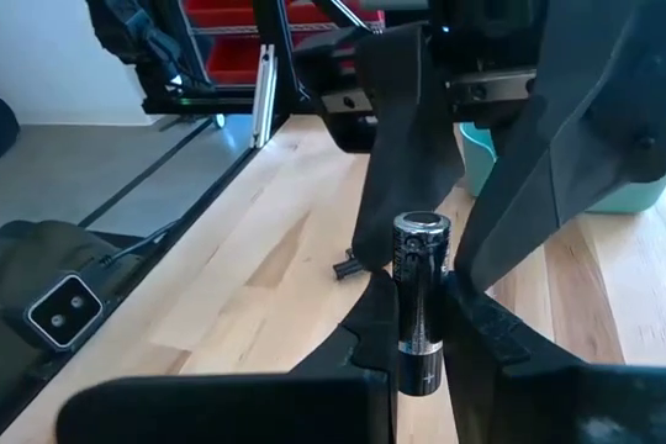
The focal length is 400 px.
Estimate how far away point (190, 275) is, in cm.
37.0
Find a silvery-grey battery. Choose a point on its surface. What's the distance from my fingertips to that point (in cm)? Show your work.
Where the fingertips would meet: pixel (420, 290), depth ≈ 10.9 cm
Silvery-grey battery: pixel (419, 296), depth ≈ 9.7 cm
Forward = object depth - fingertip depth = 9.7 - 10.9 = -1.2 cm
Right of the fingertips ≈ -0.1 cm
Down from the fingertips ≈ -0.1 cm
Distance = sqrt(forward^2 + right^2 + down^2) = sqrt((-1.2)^2 + (-0.1)^2 + (-0.1)^2) = 1.2 cm
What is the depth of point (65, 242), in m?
0.580
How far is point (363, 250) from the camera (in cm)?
10.5
